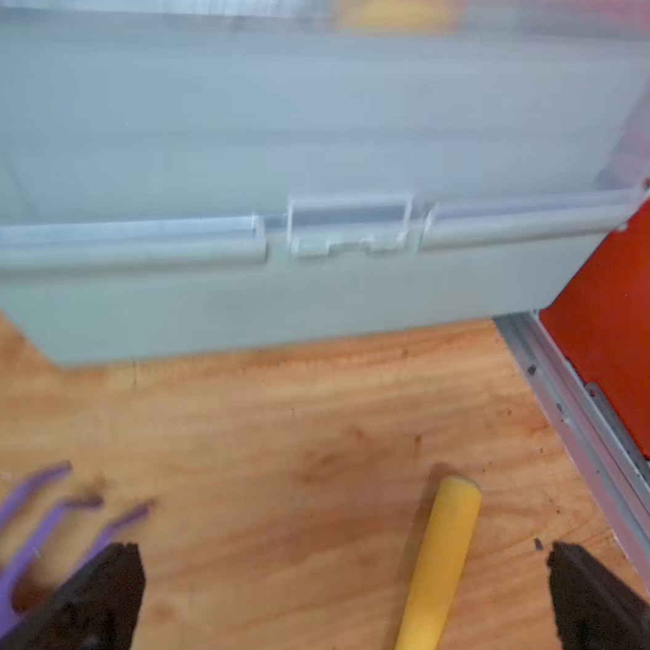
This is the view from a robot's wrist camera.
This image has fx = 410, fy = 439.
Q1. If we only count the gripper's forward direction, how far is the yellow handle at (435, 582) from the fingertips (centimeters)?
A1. 7.8

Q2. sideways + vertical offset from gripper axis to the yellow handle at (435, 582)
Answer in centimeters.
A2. right: 4.3, down: 11.7

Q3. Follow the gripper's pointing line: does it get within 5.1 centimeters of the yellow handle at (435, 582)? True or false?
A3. false

